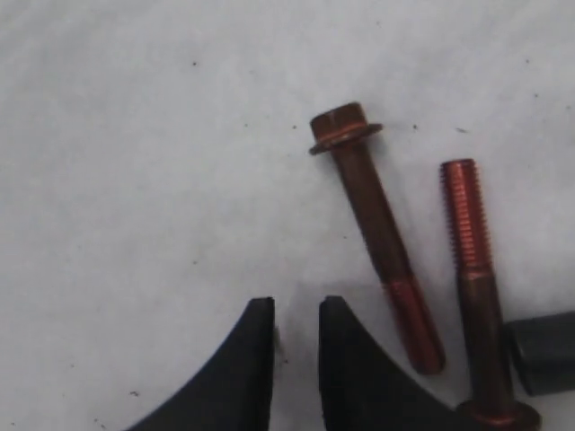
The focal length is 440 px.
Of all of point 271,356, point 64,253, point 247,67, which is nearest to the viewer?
point 271,356

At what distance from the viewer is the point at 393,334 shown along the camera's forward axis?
0.13 meters

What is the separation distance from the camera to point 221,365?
83 mm

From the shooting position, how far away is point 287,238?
0.448 ft

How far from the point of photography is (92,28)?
142 millimetres

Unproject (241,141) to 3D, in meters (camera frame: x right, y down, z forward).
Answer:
(-0.016, -0.017, 0.136)

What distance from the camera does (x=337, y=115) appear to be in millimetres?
114

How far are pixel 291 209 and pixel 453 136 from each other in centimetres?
5.1

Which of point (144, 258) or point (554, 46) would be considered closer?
point (554, 46)

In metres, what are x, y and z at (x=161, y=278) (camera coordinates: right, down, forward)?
(-0.044, 0.028, 0.147)

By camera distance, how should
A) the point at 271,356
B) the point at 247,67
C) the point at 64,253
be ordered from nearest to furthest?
the point at 271,356 < the point at 247,67 < the point at 64,253

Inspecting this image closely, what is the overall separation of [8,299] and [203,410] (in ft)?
0.42

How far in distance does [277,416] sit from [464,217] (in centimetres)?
8.7

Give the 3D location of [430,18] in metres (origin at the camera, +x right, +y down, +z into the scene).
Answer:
(0.037, -0.048, 0.121)

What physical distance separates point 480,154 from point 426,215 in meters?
0.02

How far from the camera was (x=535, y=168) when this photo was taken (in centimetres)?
12.0

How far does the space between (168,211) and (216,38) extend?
56 mm

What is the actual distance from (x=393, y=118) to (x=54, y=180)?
0.373 feet

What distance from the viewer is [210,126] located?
0.451 ft

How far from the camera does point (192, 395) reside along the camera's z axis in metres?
0.07

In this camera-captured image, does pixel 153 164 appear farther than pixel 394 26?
Yes

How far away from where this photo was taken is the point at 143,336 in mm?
151
